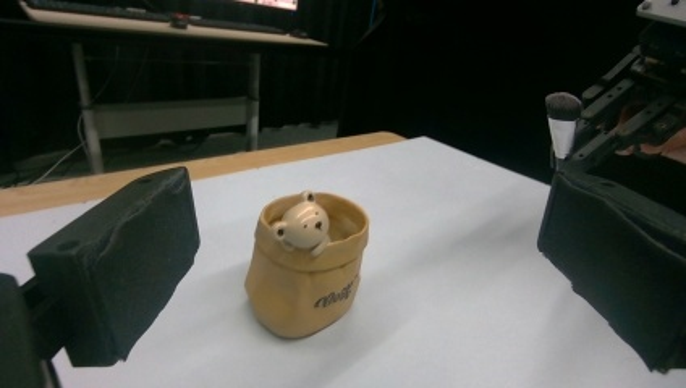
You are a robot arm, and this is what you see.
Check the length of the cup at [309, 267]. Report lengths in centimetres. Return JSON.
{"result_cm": 10.8}
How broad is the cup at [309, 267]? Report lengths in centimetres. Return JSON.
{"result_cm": 7.7}
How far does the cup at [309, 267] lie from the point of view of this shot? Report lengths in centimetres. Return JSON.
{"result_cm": 21.9}
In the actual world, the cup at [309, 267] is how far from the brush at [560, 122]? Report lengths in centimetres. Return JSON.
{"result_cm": 19.7}
